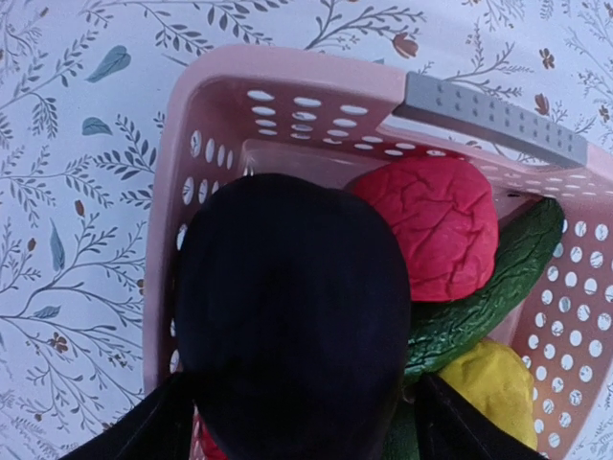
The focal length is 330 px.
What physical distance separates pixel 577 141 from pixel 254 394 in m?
0.134

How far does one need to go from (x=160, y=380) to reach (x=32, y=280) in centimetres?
15.4

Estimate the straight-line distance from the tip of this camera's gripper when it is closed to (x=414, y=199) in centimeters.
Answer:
7.6

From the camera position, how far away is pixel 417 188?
0.115m

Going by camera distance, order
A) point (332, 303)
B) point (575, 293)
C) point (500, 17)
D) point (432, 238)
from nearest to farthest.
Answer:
1. point (332, 303)
2. point (432, 238)
3. point (575, 293)
4. point (500, 17)

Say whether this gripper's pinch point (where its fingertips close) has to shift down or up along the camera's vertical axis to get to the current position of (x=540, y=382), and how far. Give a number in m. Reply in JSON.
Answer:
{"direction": "down", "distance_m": 0.043}

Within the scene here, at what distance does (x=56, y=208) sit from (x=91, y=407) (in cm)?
14.2

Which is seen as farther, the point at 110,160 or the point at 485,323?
the point at 110,160

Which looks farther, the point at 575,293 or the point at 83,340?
the point at 83,340

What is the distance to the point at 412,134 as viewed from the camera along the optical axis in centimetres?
11.3

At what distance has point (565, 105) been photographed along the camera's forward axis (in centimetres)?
17.1

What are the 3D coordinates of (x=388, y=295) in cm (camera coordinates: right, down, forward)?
(2.1, 1.8, 7.9)

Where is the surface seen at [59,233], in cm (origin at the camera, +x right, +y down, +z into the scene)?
(-15.0, 0.5, 16.3)

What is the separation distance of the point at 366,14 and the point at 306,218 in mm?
150

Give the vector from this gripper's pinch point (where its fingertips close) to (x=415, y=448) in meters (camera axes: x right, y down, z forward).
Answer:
(0.049, 0.046, 0.022)

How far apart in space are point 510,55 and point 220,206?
0.209m

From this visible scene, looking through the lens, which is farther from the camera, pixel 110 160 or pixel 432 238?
pixel 110 160

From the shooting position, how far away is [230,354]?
0.261 feet

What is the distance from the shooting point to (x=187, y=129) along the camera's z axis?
0.286ft

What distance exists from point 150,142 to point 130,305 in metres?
0.094

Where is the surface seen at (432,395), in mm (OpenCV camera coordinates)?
(37, 49, 80)

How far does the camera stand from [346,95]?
86 mm

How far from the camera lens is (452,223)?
11.0cm

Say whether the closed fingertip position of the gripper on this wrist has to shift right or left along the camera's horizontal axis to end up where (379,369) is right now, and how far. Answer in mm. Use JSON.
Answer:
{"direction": "right", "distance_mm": 19}

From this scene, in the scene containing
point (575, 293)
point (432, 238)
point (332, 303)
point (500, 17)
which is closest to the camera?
point (332, 303)

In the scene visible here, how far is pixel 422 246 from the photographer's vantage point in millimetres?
113

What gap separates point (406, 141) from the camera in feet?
0.393
